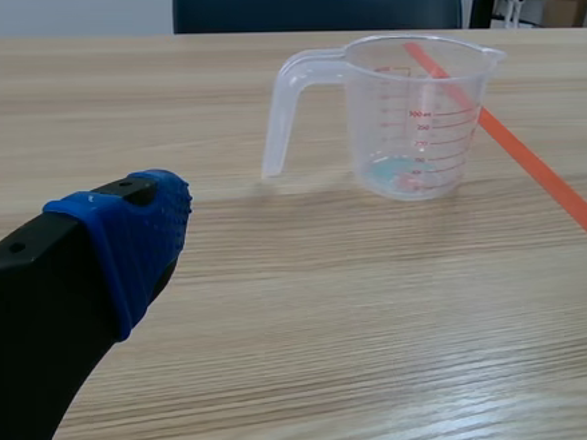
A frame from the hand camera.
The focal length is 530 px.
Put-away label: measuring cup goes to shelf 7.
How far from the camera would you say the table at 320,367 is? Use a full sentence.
The depth of the table at 320,367 is 225 mm.
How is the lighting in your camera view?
Fairly bright and even
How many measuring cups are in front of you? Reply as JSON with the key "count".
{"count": 1}
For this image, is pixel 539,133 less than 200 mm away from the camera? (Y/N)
N
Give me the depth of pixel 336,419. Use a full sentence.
Pixel 336,419 lies at roughly 204 mm from the camera.
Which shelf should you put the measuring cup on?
The measuring cup should go on shelf 7.
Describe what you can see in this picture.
A clear plastic measuring cup with red markings stands on a light wood-grain table crossed by a strip of red-orange tape, with a black and blue gripper finger at the left.
